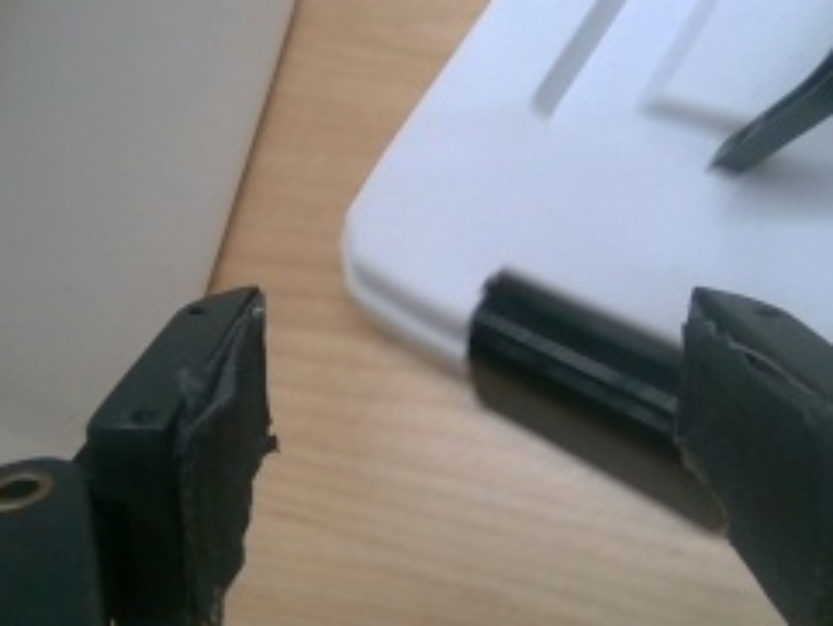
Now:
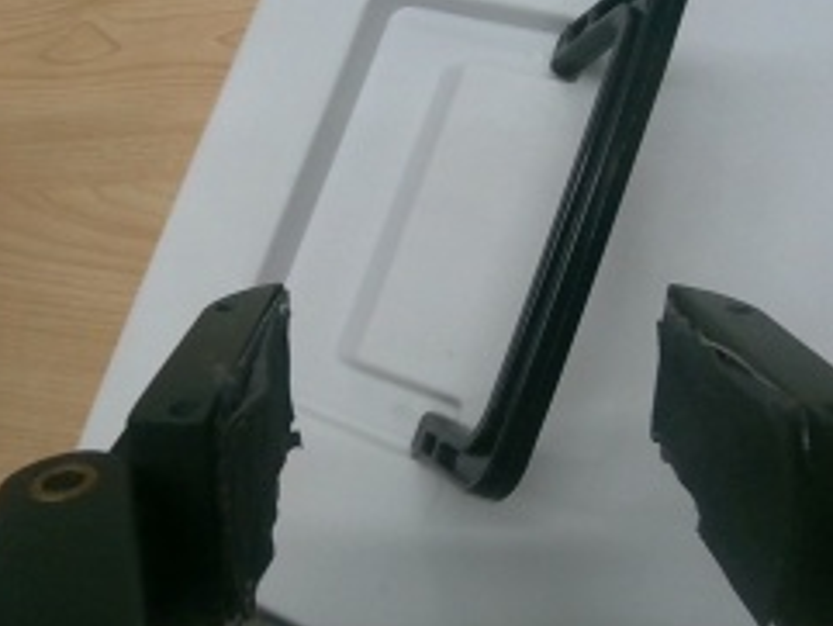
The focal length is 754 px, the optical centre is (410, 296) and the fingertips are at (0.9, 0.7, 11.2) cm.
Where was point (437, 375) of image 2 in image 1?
[741, 102]
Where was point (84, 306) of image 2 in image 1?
[373, 109]
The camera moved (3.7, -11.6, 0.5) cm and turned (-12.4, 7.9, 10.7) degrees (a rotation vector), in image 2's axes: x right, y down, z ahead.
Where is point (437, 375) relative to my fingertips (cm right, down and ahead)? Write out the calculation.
Match in image 1: (741, 102)
Lens distortion: small
With the camera's turn undone = (741, 102) rotated by (12.4, -7.9, -10.7) degrees = (589, -123)
Parallax in y = -123 - 375 = -498 px
Pixels from centre = -123 - 296 = -419 px
Depth = (focal length * move down - pixels from centre * move ahead) / parallax = (754 * (-11.6) - (-419) * 0.5) / (-498) = (-8746.4 - (-209.5)) / (-498) = -8536.9 / (-498) = 17.1 cm
Right of the camera = (x - centre x) * depth / focal length = (437 - 410) * 17.1 / 754 = 0.6 cm
Down from the camera = (y - centre y) * depth / focal length = (375 - 296) * 17.1 / 754 = 1.8 cm
From the fingertips = (right, down, depth) - fingertips = (0.6, 1.8, 17.1) - (0.9, 0.7, 11.2) = (-0.3, 1.1, 5.9) cm
Between the fingers? no
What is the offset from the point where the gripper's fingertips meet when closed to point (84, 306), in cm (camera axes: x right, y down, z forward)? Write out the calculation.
Match in image 1: (373, 109)
Lens distortion: small
With the camera's turn undone = (373, 109) rotated by (12.4, -7.9, -10.7) degrees = (206, -61)
Parallax in y = -61 - 306 = -367 px
Pixels from centre = -61 - 296 = -357 px
Depth = (focal length * move down - pixels from centre * move ahead) / parallax = (754 * (-11.6) - (-357) * 0.5) / (-367) = (-8746.4 - (-178.5)) / (-367) = -8567.9 / (-367) = 23.3 cm
Right of the camera = (x - centre x) * depth / focal length = (84 - 410) * 23.3 / 754 = -10.1 cm
Down from the camera = (y - centre y) * depth / focal length = (306 - 296) * 23.3 / 754 = 0.3 cm
From the fingertips = (right, down, depth) - fingertips = (-10.1, 0.3, 23.3) - (0.9, 0.7, 11.2) = (-11.0, -0.4, 12.1) cm
Between the fingers? no
